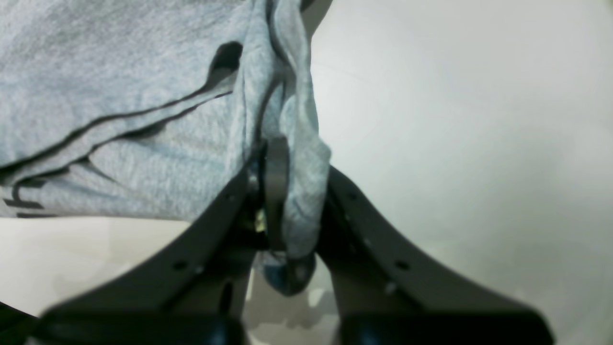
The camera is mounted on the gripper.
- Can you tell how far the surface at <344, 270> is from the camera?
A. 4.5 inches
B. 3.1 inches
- B
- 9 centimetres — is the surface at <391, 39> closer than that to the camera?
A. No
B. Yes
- A
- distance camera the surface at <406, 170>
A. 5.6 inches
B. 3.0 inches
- A
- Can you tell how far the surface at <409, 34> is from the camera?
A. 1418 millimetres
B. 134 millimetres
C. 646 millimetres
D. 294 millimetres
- B
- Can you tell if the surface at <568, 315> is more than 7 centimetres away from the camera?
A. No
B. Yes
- B
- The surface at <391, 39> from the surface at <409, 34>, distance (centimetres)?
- 0.9 centimetres
